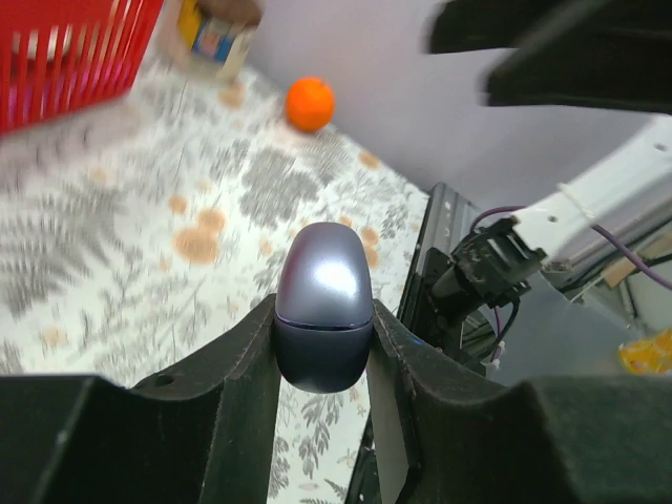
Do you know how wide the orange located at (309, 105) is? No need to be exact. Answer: around 3 in
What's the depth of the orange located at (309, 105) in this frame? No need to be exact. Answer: around 24 in
